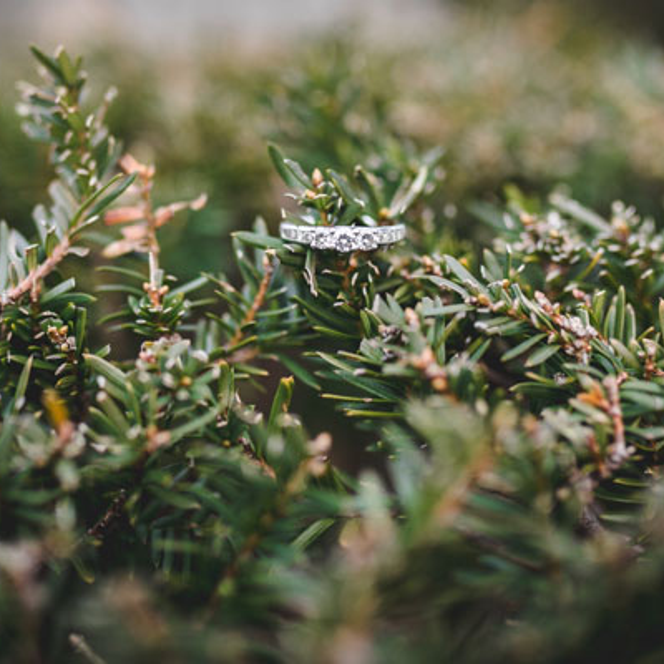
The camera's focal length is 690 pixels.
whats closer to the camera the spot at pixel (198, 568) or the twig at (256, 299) The spot at pixel (198, 568)
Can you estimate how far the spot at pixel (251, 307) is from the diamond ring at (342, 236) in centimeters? 2.3 cm
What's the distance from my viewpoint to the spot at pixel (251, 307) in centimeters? 11.9 cm
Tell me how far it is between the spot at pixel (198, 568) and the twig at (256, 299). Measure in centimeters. 4.6 cm
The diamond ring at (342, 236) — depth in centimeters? 10.6 cm
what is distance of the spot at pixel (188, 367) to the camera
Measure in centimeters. 10.3 cm
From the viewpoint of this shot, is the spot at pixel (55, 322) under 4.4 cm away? No
